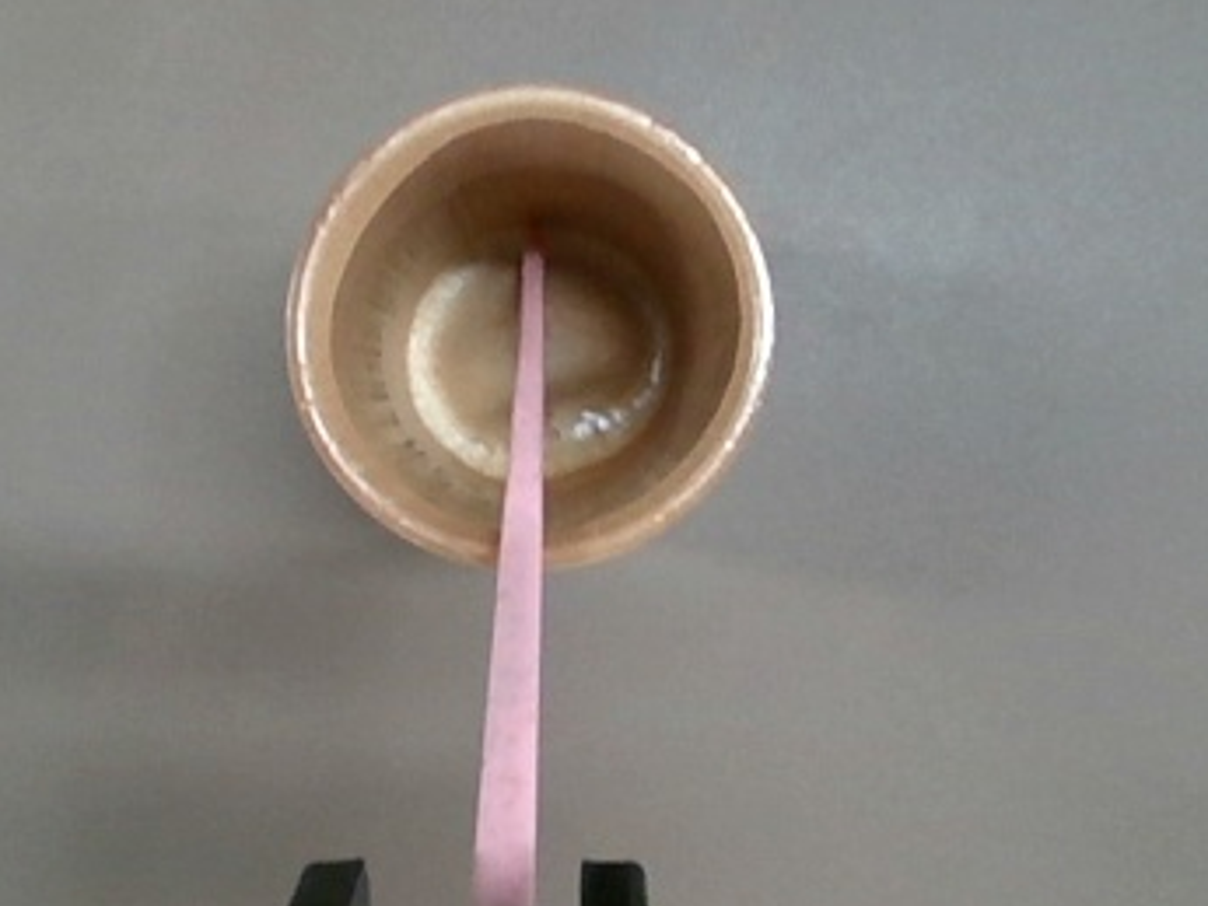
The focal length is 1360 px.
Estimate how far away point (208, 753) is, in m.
0.353
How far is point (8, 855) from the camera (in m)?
0.354
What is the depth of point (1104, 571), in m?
0.352
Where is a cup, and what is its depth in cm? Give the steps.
Location: (628, 169)
Opposite edges: (288, 327), (772, 327)
Apparent span = 772 - 288 = 484 px
Real span ≈ 8.0 cm
Distance = focal length * real span / apparent span = 1360 * 8.0 / 484 = 22.5 cm
